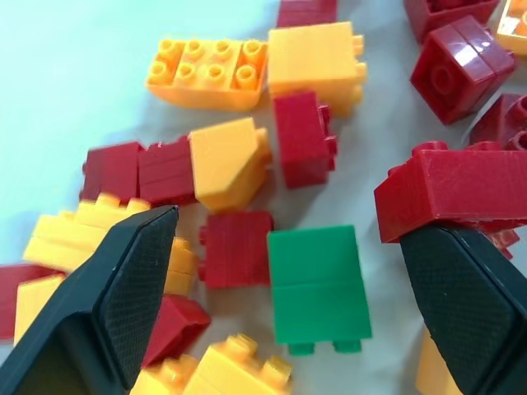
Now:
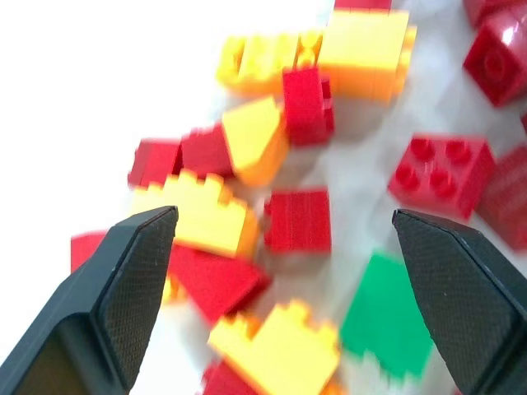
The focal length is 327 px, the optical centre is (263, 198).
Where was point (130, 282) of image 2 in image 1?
on the gripper
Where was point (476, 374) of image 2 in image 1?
on the gripper
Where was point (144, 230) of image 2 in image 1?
on the gripper
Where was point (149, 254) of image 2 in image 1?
on the gripper
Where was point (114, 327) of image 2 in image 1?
on the gripper
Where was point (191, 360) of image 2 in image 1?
out of view
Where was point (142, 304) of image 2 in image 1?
on the gripper
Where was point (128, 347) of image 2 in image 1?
on the gripper
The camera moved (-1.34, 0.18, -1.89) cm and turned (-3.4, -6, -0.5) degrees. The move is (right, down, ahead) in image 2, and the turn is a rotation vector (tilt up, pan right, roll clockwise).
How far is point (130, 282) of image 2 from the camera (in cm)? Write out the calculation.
Match in image 1: it moves with the camera, so can't triangulate
Depth by eye ≈ 6.8 cm
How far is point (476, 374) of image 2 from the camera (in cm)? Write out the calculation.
Match in image 1: it moves with the camera, so can't triangulate
Depth by eye ≈ 6.6 cm
